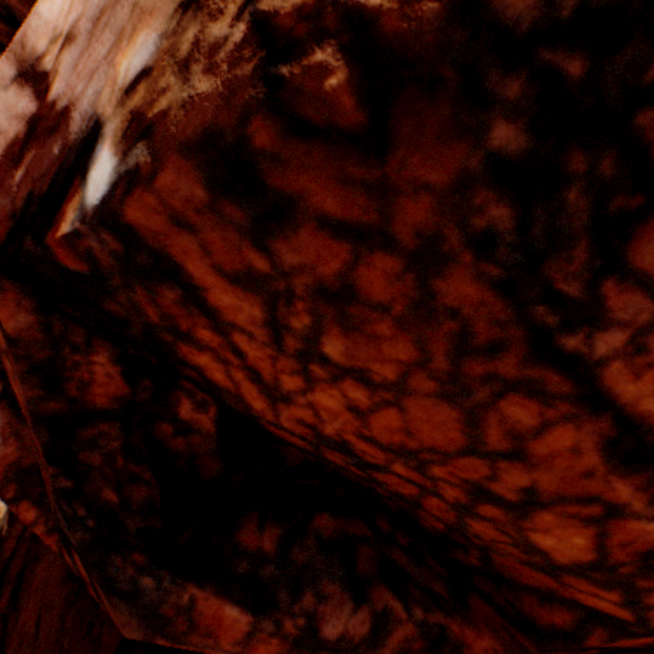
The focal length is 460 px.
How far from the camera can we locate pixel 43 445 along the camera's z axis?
4842 millimetres

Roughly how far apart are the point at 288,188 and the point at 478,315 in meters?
1.16

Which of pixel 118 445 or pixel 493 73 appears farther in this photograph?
pixel 118 445

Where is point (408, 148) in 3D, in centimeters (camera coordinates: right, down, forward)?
(38, -81, 201)

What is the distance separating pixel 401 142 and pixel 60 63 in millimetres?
3488

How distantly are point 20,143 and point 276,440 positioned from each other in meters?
3.51

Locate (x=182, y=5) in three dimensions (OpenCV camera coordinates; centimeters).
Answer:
(-87, -198, 279)

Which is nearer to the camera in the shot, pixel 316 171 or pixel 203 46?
pixel 316 171

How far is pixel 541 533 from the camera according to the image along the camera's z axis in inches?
127

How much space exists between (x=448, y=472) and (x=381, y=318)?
4.91 ft

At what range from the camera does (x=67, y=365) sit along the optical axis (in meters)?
4.40

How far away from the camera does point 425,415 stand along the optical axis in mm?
2954

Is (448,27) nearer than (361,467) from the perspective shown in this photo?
Yes

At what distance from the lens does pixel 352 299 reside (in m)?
2.53

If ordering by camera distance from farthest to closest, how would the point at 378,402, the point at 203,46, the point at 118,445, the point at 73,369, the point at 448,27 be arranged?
1. the point at 118,445
2. the point at 73,369
3. the point at 378,402
4. the point at 203,46
5. the point at 448,27

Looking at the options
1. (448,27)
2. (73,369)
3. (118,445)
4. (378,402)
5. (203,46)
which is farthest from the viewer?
(118,445)

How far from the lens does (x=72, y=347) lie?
4.31 m

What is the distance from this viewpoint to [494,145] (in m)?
1.97

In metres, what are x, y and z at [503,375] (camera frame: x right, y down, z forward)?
(0.99, 0.27, 2.50)

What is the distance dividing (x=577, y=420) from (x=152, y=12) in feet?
12.2

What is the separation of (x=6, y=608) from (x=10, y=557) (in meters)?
1.22

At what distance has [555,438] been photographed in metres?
2.66

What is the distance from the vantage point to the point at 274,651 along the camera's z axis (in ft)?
15.8
